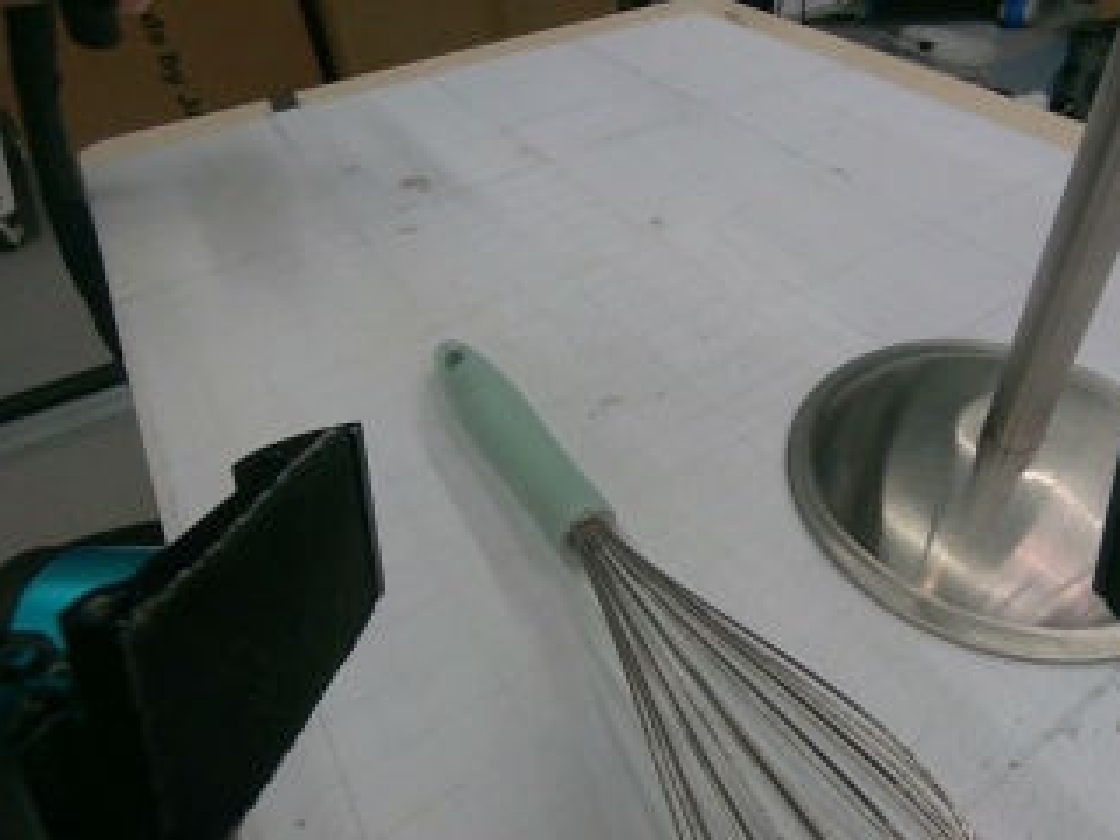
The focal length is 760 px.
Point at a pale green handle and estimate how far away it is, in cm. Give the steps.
Pixel: (502, 425)
Endpoints: (486, 460), (538, 419)
Size in the image = √((538 - 486)² + (460 - 419)²) = 66 px
Physical size ≈ 2.3 cm
Distance = focal length × physical size / size in the image = 760 × 2.3 / 66 = 26.5 cm
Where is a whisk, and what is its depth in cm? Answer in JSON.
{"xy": [782, 764], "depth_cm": 19.8}
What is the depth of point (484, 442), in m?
0.269
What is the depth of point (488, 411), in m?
0.272
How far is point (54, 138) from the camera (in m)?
0.415
